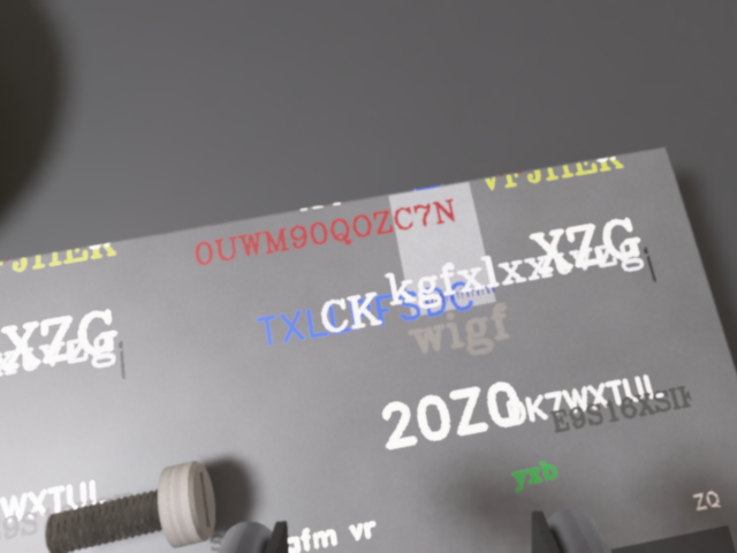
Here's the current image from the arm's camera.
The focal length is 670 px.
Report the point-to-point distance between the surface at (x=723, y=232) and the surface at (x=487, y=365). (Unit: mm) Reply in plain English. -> roughly 103 millimeters
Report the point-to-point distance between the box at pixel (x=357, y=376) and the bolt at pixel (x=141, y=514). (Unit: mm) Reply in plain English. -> roughly 61 millimeters
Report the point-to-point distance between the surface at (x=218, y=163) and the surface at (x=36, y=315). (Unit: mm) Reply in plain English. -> roughly 77 millimeters
